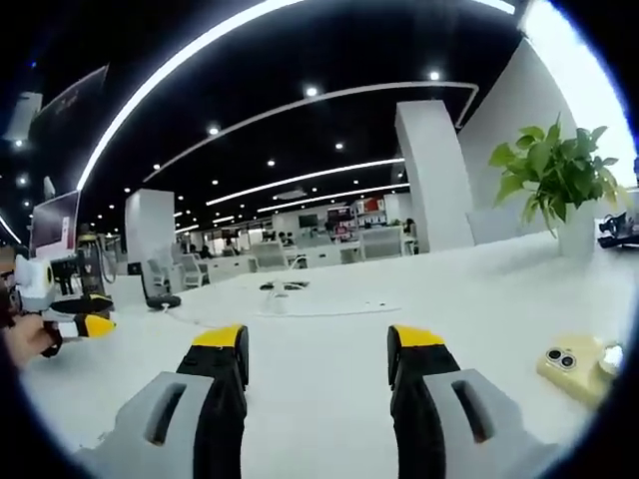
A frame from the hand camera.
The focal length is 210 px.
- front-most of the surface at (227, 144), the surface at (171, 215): the surface at (227, 144)
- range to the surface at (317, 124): 3.14 metres
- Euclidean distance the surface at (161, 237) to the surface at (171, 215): 0.61 metres
